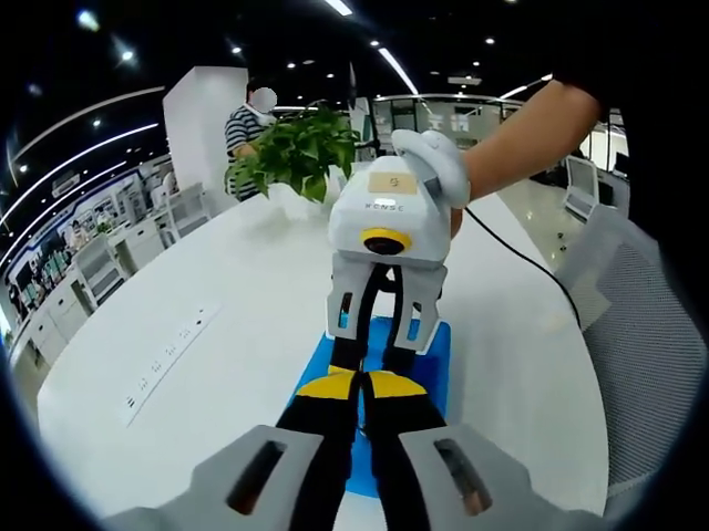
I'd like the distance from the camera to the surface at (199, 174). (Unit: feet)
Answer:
7.8 ft
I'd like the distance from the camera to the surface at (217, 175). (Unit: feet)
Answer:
8.1 ft
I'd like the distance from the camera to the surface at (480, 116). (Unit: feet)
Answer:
14.7 ft
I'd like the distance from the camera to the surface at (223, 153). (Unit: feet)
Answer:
8.0 ft
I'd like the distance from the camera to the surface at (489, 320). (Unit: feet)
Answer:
0.9 ft
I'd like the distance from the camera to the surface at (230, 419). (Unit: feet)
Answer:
0.6 ft
